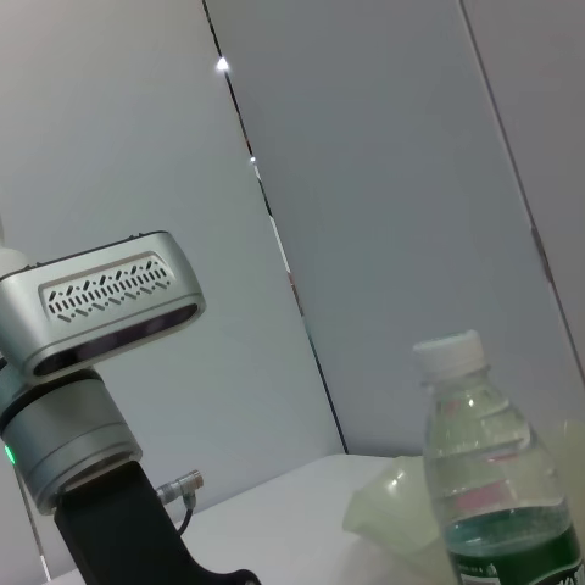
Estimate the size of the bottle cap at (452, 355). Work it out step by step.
Real size: about 3.1 cm
Edges: (418, 366), (482, 347)
Size in pixels = sqrt((482 - 418)^2 + (366 - 347)^2) = 67 px
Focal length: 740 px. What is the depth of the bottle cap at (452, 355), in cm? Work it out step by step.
Distance from the camera = focal length * real size / size in pixels = 740 * 3.1 / 67 = 34.2 cm
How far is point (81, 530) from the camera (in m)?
0.385
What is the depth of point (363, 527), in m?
0.527
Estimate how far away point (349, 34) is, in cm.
76.2
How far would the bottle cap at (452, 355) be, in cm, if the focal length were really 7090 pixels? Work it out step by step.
Distance from the camera = focal length * real size / size in pixels = 7090 * 3.1 / 67 = 328.0 cm
